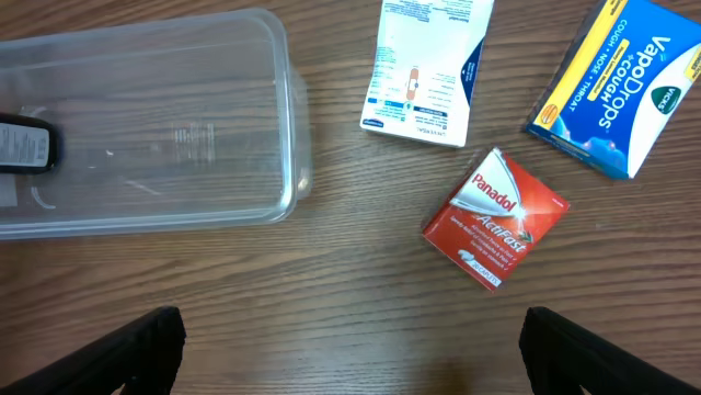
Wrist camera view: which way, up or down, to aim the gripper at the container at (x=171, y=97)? up
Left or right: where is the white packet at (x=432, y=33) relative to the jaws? right
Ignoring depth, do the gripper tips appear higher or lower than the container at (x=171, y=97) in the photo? lower
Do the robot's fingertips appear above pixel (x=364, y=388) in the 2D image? yes
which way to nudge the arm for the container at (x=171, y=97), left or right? left
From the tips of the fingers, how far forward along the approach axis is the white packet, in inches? 8.4 inches
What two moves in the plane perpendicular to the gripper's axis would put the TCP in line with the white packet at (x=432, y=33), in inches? right 2.4 inches, then up 2.8 inches
